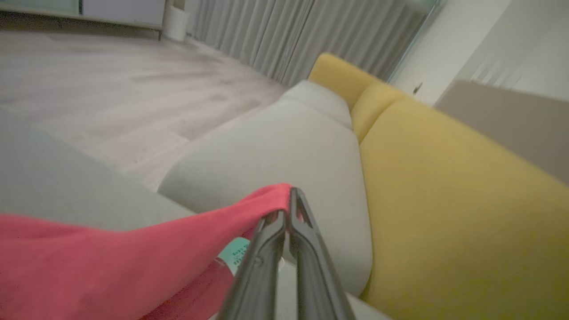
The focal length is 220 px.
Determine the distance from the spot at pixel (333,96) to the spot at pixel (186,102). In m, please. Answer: ~1.31 meters
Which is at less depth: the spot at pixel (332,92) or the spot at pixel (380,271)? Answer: The spot at pixel (380,271)
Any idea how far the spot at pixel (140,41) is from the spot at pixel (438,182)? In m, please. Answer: ~2.84 meters
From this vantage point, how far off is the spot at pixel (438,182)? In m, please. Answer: ~0.52 meters
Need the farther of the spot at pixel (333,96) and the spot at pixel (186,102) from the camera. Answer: The spot at pixel (333,96)
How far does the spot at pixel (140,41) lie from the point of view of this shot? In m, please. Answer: ~2.17 meters
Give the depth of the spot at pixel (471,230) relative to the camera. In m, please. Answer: ~0.39 meters
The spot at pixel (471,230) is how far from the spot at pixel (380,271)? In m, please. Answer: ~0.23 meters
